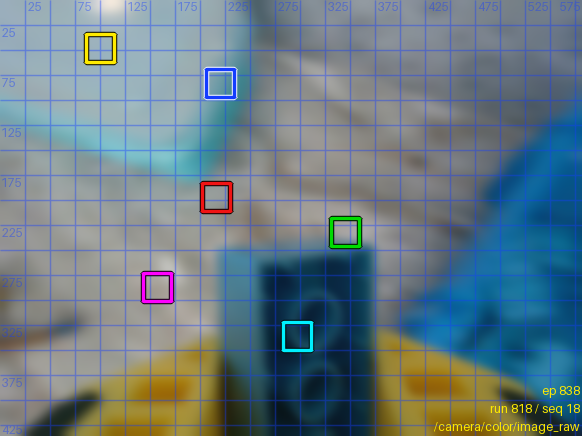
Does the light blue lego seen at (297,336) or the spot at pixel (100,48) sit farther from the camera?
the spot at pixel (100,48)
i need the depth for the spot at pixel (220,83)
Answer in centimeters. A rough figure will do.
roughly 28 cm
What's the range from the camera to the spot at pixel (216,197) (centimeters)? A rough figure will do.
roughly 33 cm
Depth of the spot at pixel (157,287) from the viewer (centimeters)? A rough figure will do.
roughly 31 cm
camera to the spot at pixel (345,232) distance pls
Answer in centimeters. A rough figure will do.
roughly 31 cm
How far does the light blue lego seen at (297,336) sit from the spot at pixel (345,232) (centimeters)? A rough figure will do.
roughly 25 cm
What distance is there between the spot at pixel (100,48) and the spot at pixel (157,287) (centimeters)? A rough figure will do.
roughly 19 cm
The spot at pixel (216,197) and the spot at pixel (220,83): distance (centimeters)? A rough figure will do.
roughly 10 cm
